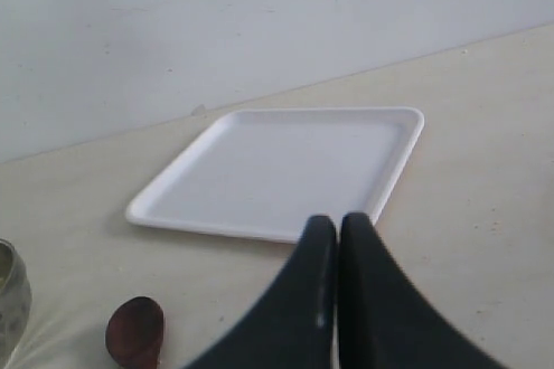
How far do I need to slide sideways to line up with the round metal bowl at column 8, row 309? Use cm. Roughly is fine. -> left by 23
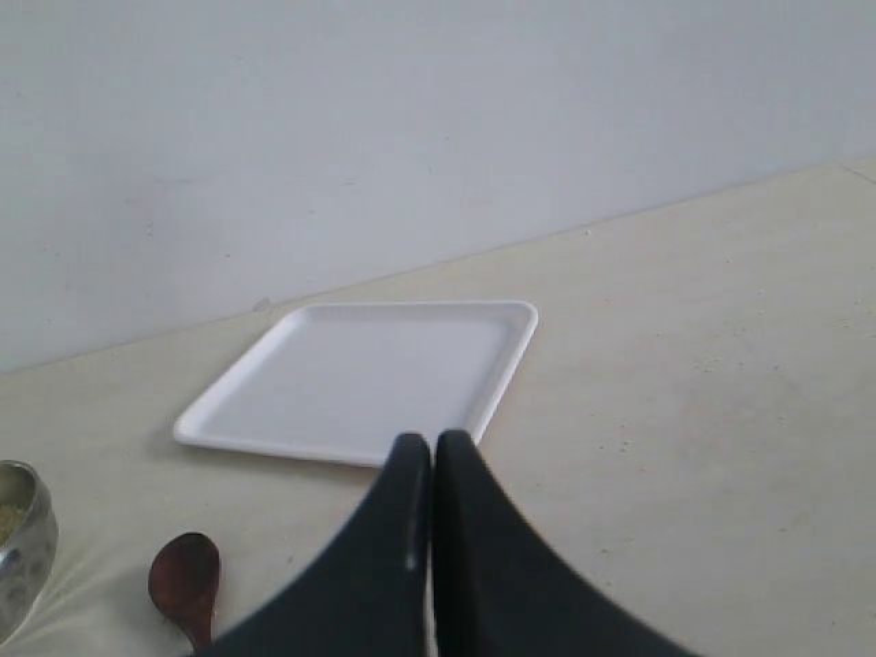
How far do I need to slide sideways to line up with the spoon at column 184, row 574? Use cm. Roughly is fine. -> left by 14
